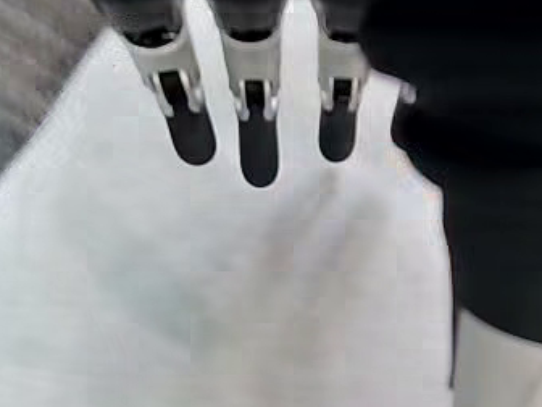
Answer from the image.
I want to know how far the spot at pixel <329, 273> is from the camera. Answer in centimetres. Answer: Roughly 19.0 cm
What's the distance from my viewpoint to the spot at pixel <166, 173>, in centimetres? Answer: Roughly 21.6 cm
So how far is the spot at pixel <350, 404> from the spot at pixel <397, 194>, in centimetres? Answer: Roughly 8.6 cm
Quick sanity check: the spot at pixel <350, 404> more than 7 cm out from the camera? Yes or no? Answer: Yes
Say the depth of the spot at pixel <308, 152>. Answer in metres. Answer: Roughly 0.207 m
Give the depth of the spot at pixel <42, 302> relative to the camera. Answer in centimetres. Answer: Roughly 20.5 cm
